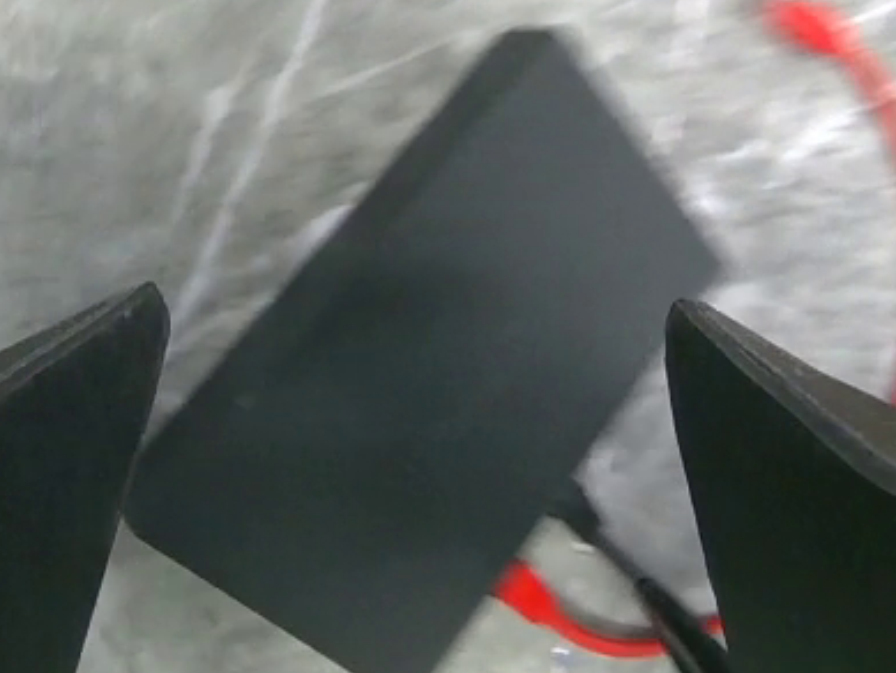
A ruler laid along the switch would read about 15.6 centimetres.
